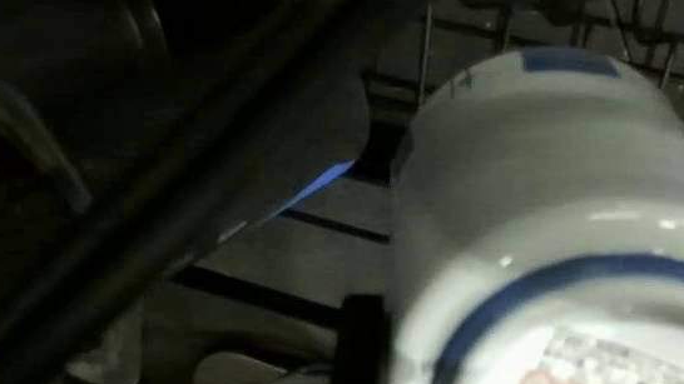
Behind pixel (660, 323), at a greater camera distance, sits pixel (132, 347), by 5.4 in.
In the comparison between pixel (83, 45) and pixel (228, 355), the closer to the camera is pixel (83, 45).
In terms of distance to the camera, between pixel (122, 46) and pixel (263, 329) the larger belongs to pixel (263, 329).
